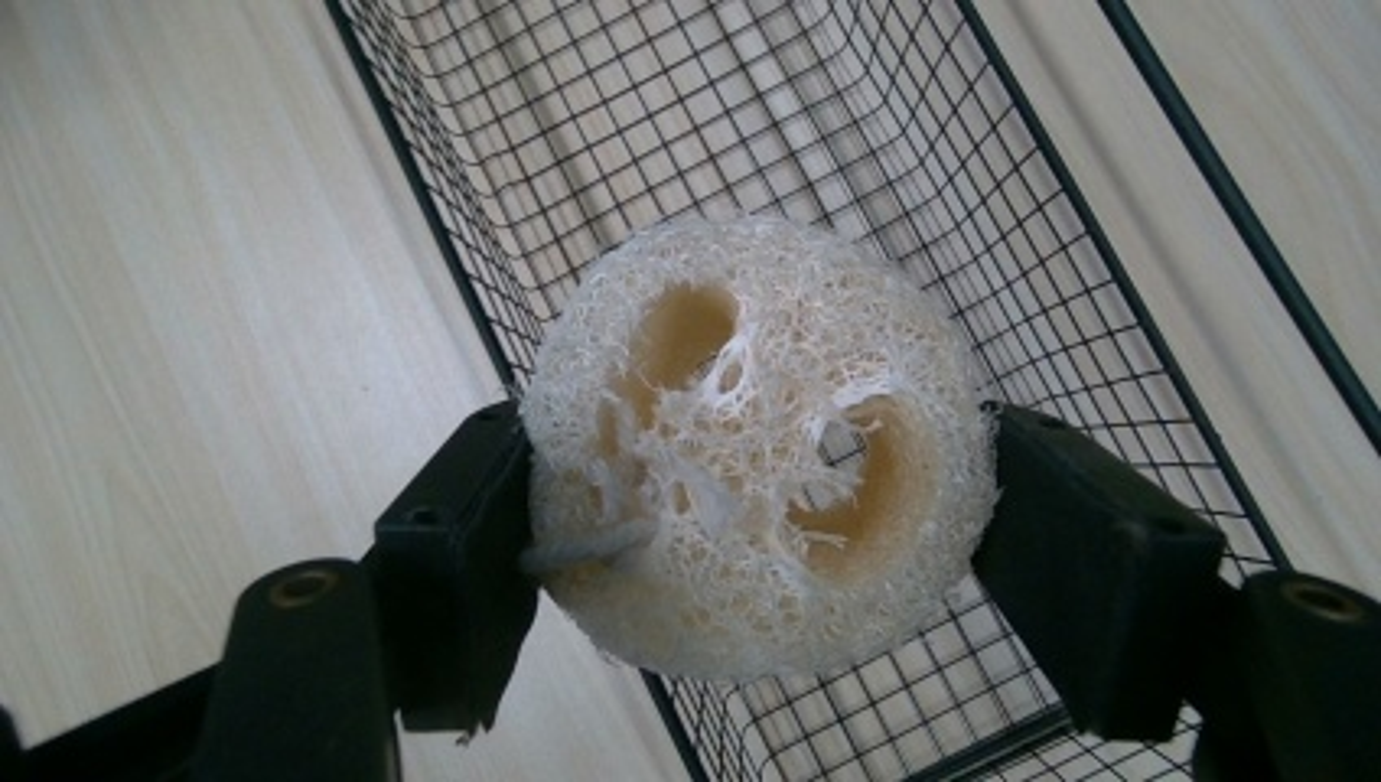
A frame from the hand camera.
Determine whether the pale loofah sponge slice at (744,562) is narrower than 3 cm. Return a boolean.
false
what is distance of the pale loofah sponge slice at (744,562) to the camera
7.2 cm
